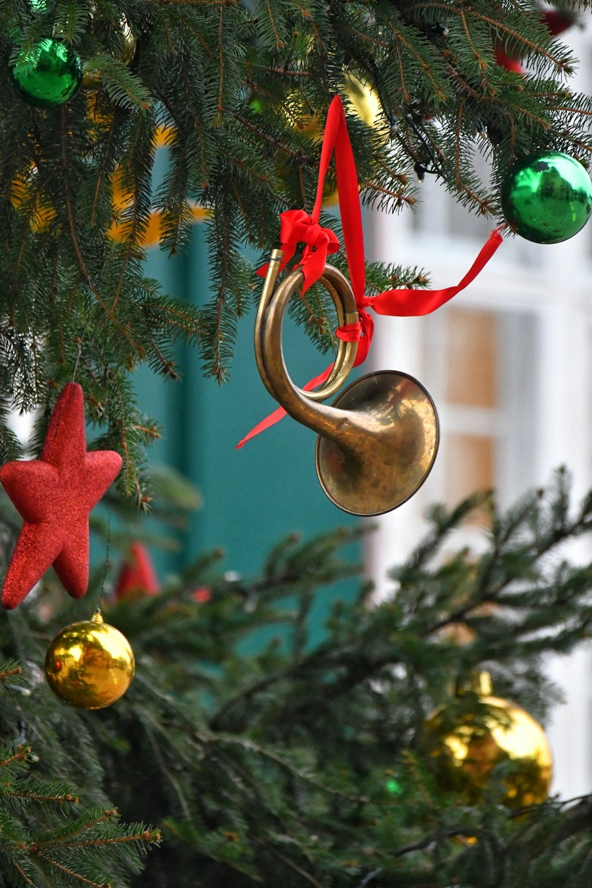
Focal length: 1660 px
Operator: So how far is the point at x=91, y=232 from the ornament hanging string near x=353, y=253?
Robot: 0.16 metres.
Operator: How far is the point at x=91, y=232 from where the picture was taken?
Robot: 1.02 metres.
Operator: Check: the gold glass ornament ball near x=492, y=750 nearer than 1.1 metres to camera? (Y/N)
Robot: N.
